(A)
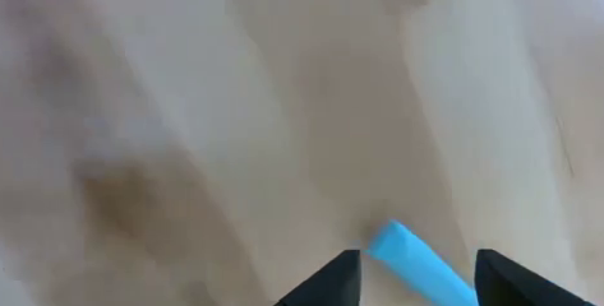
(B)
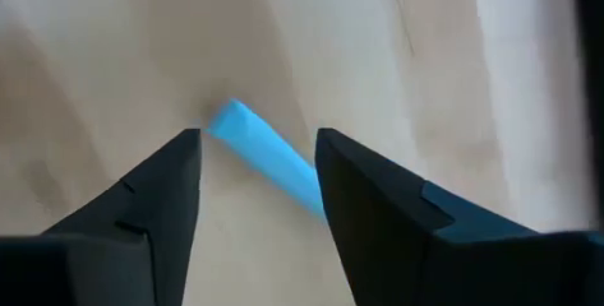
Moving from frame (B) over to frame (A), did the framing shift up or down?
up
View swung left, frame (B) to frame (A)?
yes
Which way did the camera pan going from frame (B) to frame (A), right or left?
left
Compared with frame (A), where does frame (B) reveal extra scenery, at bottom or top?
bottom
